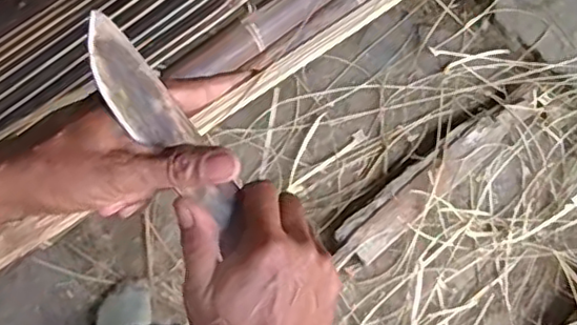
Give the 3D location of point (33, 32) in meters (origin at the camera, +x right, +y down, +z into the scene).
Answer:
(-0.435, -0.228, 1.176)

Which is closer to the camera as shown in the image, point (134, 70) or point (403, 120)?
point (134, 70)

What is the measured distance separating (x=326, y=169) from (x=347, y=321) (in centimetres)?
30.2

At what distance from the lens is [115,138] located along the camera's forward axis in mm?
382

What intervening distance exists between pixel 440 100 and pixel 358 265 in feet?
1.265

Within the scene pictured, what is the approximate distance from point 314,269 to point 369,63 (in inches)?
41.09

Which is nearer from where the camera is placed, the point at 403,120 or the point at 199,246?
the point at 199,246

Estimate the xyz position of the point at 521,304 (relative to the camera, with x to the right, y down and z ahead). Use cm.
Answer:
(45.2, 27.3, 125.3)

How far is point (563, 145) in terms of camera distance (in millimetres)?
1304

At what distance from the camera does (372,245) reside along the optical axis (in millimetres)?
1281

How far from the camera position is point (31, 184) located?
0.371m

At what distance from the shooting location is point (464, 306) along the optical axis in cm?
126.9

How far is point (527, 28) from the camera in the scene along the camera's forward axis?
4.541 feet

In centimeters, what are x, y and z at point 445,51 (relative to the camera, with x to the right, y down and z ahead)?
(34.9, -24.7, 140.7)

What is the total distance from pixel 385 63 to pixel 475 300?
52.9cm

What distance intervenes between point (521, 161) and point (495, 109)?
0.121m

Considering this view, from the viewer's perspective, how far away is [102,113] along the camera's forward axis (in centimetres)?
38.0

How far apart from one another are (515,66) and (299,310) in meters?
1.095

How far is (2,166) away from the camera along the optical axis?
1.210ft

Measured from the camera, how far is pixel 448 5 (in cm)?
143.5
